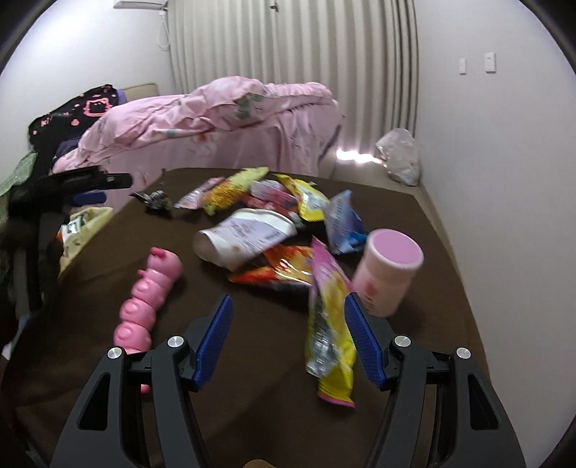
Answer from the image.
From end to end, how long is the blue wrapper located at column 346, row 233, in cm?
6.8 centimetres

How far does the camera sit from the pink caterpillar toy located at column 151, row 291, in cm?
17.1 centimetres

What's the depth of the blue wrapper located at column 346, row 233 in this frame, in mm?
246 millimetres

